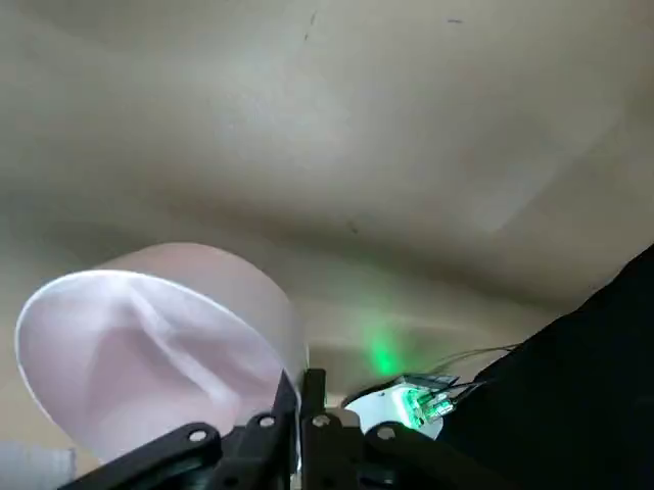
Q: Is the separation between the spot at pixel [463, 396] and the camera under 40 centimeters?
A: no
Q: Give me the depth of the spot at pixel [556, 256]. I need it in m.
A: The depth is 0.549 meters.
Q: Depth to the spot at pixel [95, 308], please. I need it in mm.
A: The camera is 155 millimeters from the spot at pixel [95, 308].
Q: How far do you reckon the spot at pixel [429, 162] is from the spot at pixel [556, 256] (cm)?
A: roughly 29.8 centimeters
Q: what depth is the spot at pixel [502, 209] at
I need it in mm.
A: Roughly 448 millimeters.
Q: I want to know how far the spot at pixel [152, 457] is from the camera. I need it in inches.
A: Roughly 3.7 inches from the viewpoint.
